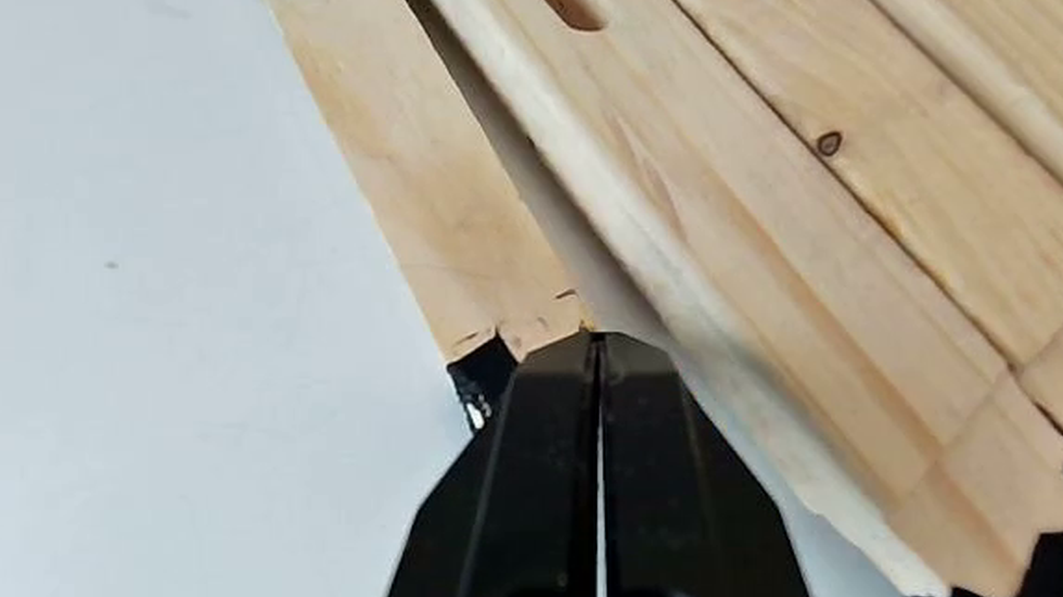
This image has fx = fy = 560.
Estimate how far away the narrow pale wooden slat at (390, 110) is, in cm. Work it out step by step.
Actual size ~ 2.7 cm
Edges: (335, 138), (453, 80)
Size in the image = sqrt((453 - 335)**2 + (138 - 80)**2) = 131 px
Depth = focal length * actual size / size in the image = 560 * 2.7 / 131 = 11.5 cm
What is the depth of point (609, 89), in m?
0.115
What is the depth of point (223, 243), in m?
0.130
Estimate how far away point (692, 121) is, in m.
0.112
